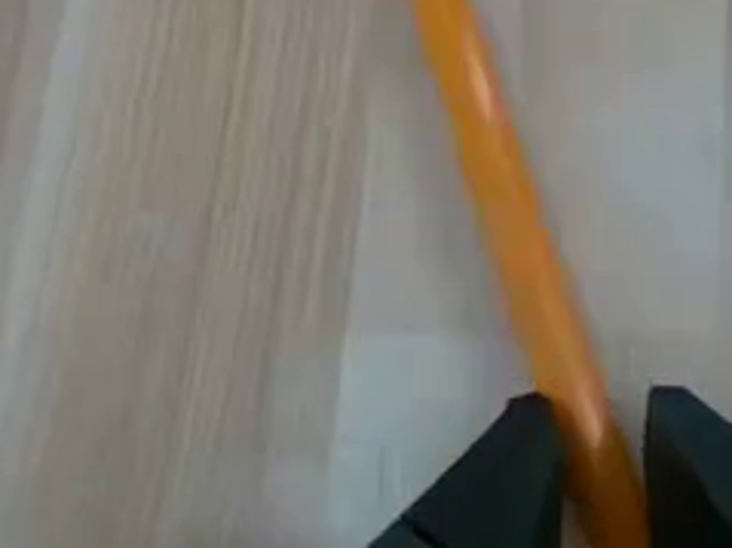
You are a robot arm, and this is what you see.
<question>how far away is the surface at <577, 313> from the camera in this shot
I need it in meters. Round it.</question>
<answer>0.09 m</answer>
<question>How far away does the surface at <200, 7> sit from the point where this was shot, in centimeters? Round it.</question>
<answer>10 cm</answer>
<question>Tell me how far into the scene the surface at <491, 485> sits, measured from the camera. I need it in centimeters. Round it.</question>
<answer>8 cm</answer>
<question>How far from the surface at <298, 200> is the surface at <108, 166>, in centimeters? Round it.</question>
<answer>2 cm</answer>
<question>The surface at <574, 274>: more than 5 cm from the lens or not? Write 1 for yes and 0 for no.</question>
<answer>1</answer>
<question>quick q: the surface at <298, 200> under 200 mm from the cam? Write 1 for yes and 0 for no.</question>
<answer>1</answer>
